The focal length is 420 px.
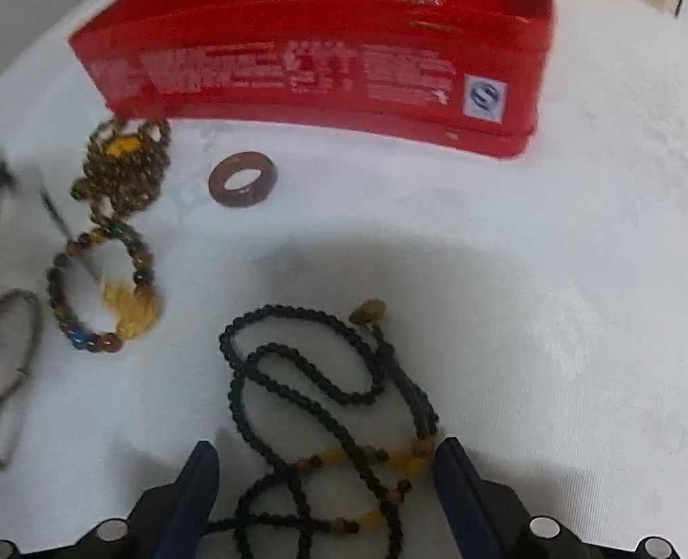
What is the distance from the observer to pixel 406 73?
0.150 meters

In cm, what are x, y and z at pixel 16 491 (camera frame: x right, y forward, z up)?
(-13.8, 11.8, -8.4)

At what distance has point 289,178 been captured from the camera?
0.176 m

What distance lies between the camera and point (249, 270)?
0.154 metres

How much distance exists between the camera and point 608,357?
12.2 centimetres

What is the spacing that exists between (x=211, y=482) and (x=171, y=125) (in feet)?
0.628

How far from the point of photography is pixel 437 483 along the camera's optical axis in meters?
0.104

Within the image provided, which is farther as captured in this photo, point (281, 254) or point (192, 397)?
point (281, 254)

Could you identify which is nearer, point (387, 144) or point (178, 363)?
point (178, 363)

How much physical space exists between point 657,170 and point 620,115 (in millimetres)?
41

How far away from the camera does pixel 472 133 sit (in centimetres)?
16.4

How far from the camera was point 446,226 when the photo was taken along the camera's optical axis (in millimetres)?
154

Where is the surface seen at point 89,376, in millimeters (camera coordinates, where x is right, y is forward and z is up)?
(-101, 141, -36)

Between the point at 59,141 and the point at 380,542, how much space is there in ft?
0.999

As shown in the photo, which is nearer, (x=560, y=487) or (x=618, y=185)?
(x=560, y=487)

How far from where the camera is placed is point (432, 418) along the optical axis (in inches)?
4.61

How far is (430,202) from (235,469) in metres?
0.120
